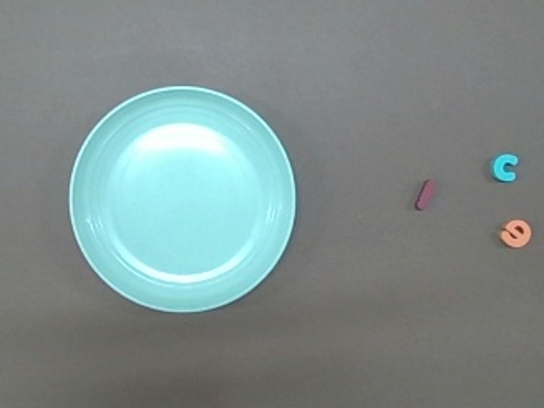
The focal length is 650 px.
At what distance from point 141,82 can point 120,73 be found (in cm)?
2.1

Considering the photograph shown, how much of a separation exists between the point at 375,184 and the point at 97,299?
0.901ft

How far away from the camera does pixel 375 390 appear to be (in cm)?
60.7

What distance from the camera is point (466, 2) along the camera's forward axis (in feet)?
1.955

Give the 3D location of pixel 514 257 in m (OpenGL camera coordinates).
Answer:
(0.222, -0.049, -0.613)

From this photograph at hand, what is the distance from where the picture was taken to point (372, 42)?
23.19 inches

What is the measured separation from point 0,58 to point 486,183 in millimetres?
455

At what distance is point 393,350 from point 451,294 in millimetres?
75

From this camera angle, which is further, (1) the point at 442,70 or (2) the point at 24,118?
(1) the point at 442,70

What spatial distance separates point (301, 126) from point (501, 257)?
0.221 metres

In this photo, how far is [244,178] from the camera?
0.577m

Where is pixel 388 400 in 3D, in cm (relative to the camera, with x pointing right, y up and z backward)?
(10.7, -18.2, -60.9)

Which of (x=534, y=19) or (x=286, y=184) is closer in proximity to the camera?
(x=286, y=184)

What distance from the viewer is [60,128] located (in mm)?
564

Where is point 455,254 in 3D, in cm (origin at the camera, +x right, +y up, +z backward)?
(16.7, -4.6, -60.8)

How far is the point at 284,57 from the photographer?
0.582m

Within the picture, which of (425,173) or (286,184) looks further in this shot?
(425,173)

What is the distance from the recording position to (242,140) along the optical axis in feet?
1.874

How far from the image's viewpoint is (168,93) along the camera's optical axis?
0.551m

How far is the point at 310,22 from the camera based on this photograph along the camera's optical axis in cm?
58.2

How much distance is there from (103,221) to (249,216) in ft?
0.428
